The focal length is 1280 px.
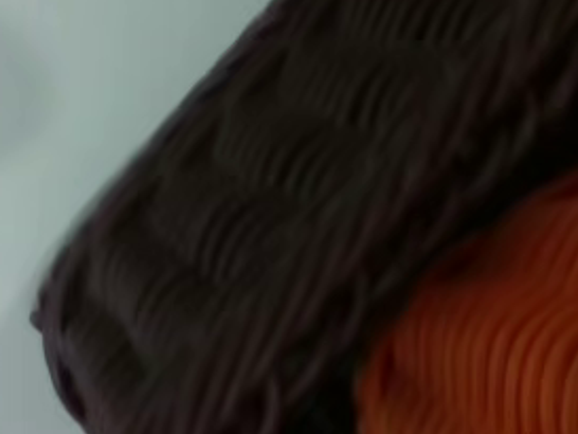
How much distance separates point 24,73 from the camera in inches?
10.20

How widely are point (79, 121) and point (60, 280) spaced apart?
34mm

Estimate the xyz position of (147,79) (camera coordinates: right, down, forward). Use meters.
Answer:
(-0.031, -0.030, 0.275)

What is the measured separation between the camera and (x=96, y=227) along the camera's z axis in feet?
0.885

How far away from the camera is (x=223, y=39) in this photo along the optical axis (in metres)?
0.282

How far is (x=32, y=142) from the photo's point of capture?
266 millimetres

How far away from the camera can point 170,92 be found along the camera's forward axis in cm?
27.9

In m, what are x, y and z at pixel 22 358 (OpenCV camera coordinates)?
(-0.059, 0.031, 0.284)

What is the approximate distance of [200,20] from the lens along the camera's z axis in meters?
0.277

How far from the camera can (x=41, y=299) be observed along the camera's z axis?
0.277 m

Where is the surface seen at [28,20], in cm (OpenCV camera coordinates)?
(-5.2, -3.9, 25.5)

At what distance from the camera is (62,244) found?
0.279m

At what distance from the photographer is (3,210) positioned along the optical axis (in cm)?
26.8
